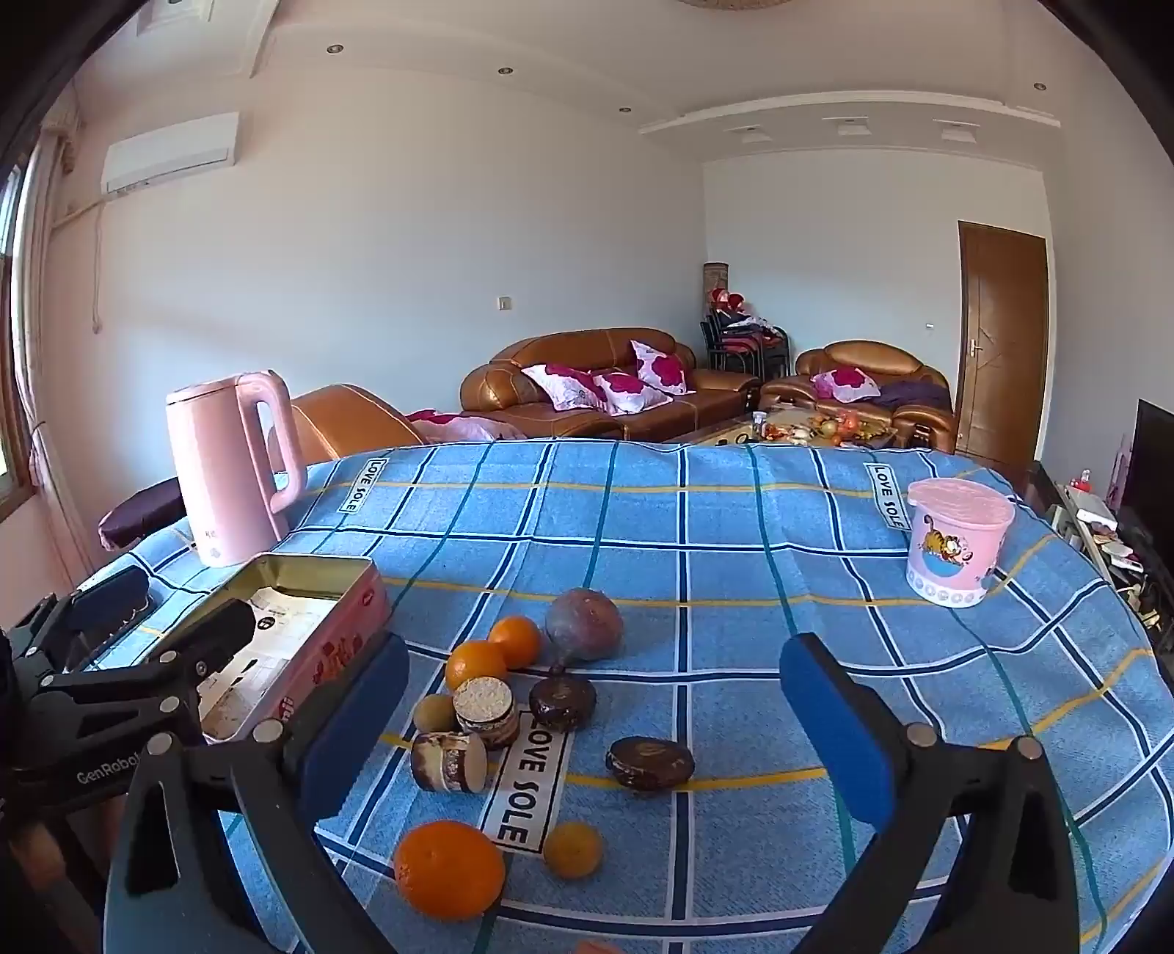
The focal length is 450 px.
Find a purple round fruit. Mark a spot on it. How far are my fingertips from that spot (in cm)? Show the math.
Where the fingertips would meet: pixel (596, 629), depth ≈ 12.9 cm
Purple round fruit: pixel (585, 624), depth ≈ 26.5 cm
Forward = object depth - fingertip depth = 26.5 - 12.9 = 13.6 cm
Right of the fingertips ≈ -0.6 cm
Down from the fingertips ≈ 3.5 cm
Straight-line distance = sqrt(forward^2 + right^2 + down^2) = sqrt(13.6^2 + (-0.6)^2 + 3.5^2) = 14.1 cm
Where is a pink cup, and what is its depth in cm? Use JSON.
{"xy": [960, 518], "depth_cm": 25.9}
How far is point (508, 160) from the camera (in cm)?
236.4
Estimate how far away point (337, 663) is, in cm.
25.6
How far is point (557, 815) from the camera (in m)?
0.18
